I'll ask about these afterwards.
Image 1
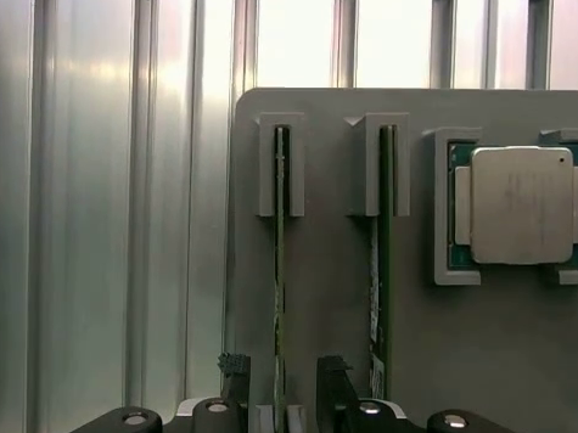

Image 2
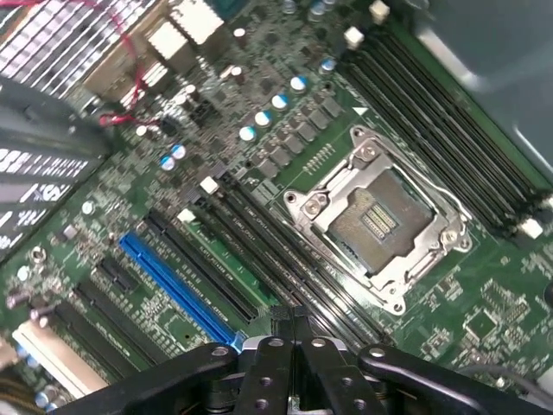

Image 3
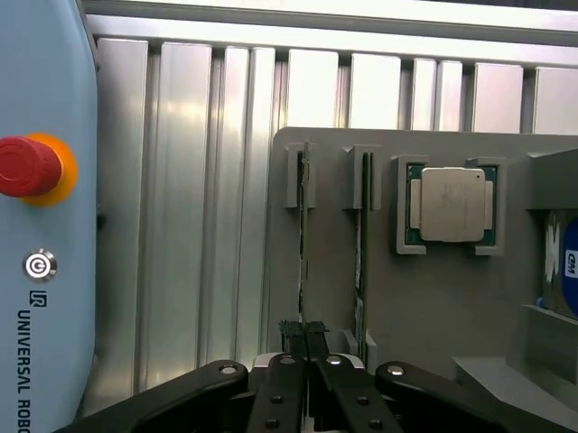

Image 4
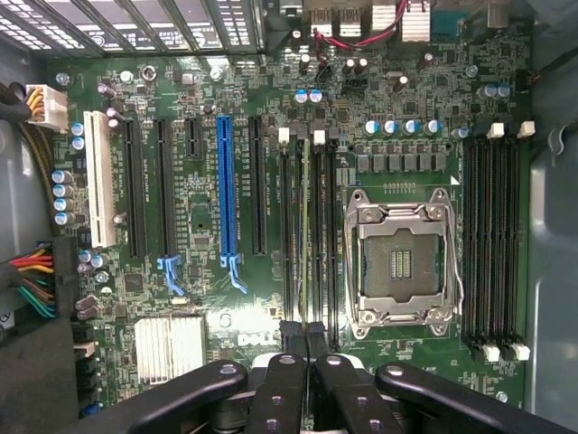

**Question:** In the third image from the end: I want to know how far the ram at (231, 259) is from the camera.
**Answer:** 20.6 cm

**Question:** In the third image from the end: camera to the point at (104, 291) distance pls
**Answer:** 21.1 cm

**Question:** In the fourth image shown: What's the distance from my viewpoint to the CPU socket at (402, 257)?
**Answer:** 24.2 cm

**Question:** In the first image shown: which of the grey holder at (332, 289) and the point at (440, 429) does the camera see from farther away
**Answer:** the grey holder at (332, 289)

